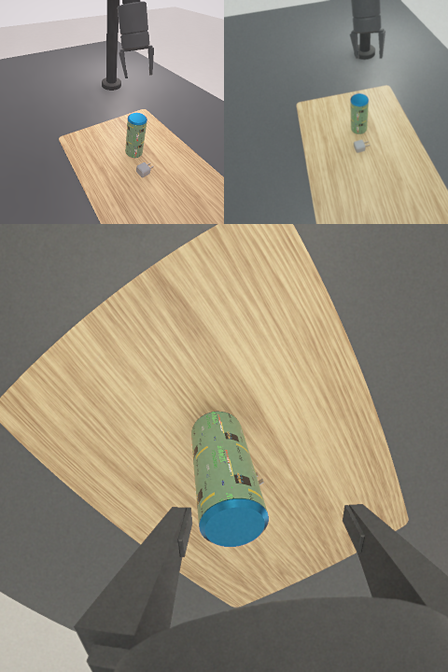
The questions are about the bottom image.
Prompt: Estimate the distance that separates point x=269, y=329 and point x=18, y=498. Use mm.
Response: ~359 mm.

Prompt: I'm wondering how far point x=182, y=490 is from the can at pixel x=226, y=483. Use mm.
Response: ~158 mm.

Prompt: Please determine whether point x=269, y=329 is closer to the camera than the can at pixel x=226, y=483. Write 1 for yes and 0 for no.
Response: 0

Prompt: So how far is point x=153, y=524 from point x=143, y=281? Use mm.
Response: ~292 mm.

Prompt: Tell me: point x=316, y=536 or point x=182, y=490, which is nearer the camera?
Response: Point x=182, y=490.

